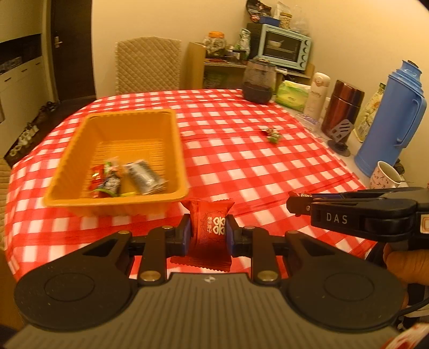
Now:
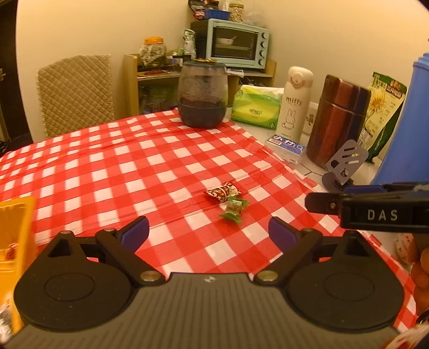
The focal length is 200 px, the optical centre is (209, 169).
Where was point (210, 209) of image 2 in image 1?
[262, 137]
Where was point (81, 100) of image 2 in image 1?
[153, 73]
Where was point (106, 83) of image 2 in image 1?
[175, 62]
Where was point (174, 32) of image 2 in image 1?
[232, 29]
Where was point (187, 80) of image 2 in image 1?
[251, 71]
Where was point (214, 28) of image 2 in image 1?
[267, 32]
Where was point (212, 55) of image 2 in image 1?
[263, 53]
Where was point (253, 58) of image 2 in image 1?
[296, 60]
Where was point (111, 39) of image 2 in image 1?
[179, 27]
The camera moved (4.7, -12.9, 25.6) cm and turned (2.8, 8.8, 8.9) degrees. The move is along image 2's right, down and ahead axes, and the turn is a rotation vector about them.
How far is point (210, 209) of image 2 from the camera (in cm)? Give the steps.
In image 1: (262, 137)
Lens distortion: small
Corrected for the turn = (262, 137) rotated by (-2.8, -8.8, -8.9) degrees = (225, 142)
Disparity in y = 142 - 209 = -67 px
Pixels from centre = 142 - 169 = -27 px
Depth = (focal length · move down - pixels from centre · move ahead) / disparity = (200 · (-12.9) - (-27) · 25.6) / (-67) = (-2580 - (-691.2)) / (-67) = -1888.8 / (-67) = 28.2 cm
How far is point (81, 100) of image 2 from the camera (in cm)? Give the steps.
In image 1: (153, 73)
Lens distortion: too large to triangulate
Estimated depth ≈ 85.1 cm
